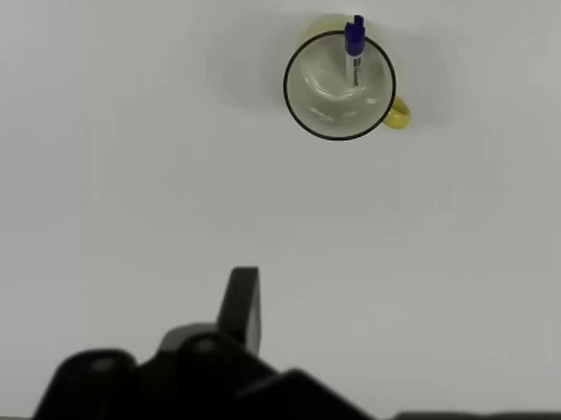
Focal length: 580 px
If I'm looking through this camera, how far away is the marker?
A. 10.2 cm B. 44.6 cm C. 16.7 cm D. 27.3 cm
B. 44.6 cm
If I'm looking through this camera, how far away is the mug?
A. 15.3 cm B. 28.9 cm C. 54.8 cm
C. 54.8 cm
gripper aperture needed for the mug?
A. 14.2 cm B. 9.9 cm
B. 9.9 cm
